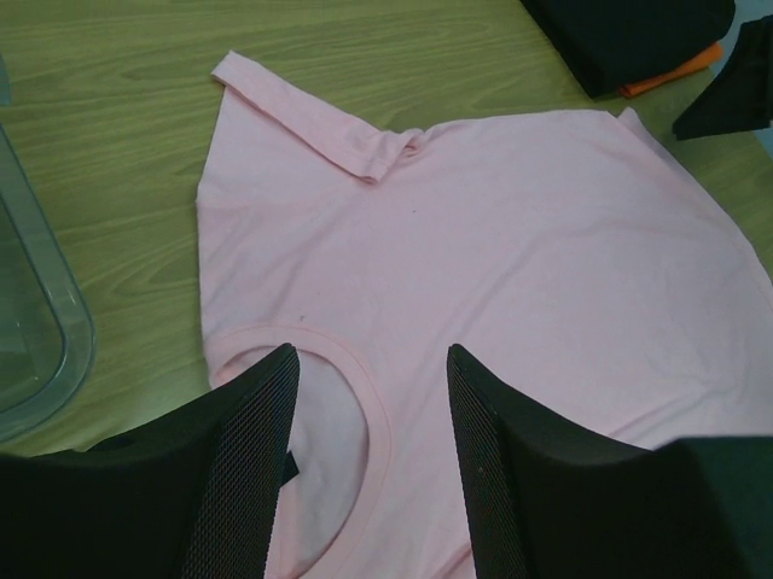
Quick one: is the collar at [362, 397] leftward of the tool tip? Yes or no? Yes.
How far in front of the end effector tip, along its axis, is the collar at [362, 397]? Roughly is fine. The forward distance from the fingertips along the gripper's pointing direction to the collar at [362, 397] is 8 cm.
